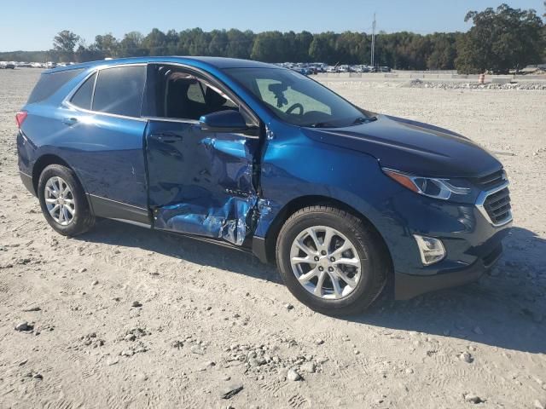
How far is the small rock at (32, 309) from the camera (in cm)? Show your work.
Edge pixels: (22, 309), (41, 309)
True size ≈ 14.6 cm
Size in pixels = 41 - 22 = 19 px
Focal length ≈ 500 px
Distance from the camera = focal length · true size / size in pixels = 500 · 14.6 / 19 = 384.2 cm
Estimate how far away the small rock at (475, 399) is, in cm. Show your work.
Edge pixels: (463, 395), (484, 401)
True size ≈ 12.7 cm
Size in pixels = √((484 - 463)² + (401 - 395)²) = 22 px
Distance from the camera = focal length · true size / size in pixels = 500 · 12.7 / 22 = 288.6 cm
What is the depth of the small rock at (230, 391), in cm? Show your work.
Edge pixels: (221, 397), (242, 385)
True size ≈ 14.5 cm
Size in pixels = √((242 - 221)² + (397 - 385)²) = 24 px
Distance from the camera = focal length · true size / size in pixels = 500 · 14.5 / 24 = 302.1 cm
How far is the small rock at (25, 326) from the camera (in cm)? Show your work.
Edge pixels: (14, 328), (33, 326)
True size ≈ 13.9 cm
Size in pixels = √((33 - 14)² + (328 - 326)²) = 19 px
Distance from the camera = focal length · true size / size in pixels = 500 · 13.9 / 19 = 365.8 cm
